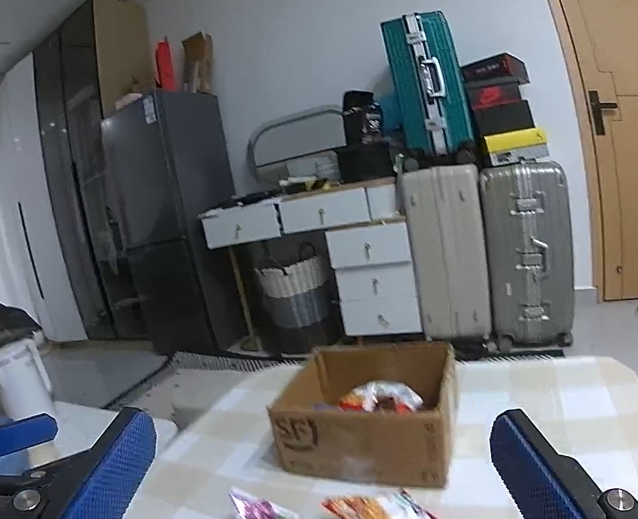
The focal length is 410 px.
(1) What's farther from the viewpoint: pixel (481, 117) or pixel (164, 499)?
1) pixel (481, 117) 2) pixel (164, 499)
Solution: 1)
(2) Is pixel (208, 39) in excess of 6 feet from the lens?
1) Yes 2) No
Solution: 1)
(3) Which is the more distant of pixel (136, 419) and pixel (184, 192)?
1) pixel (136, 419) 2) pixel (184, 192)
Solution: 2)
(4) Tell me the distance between pixel (481, 117) and pixel (208, 39).
1) 5.9 feet 2) 3.8 feet
Solution: 1)
(5) How far away does pixel (160, 303) sit from the point where this was shot?
1) 7.9 feet 2) 5.1 feet
Solution: 1)
(6) Tell me how far into the scene pixel (223, 170) sits, measured from the camera.
1) 13.3 feet 2) 8.1 feet 3) 4.9 feet
Solution: 2)
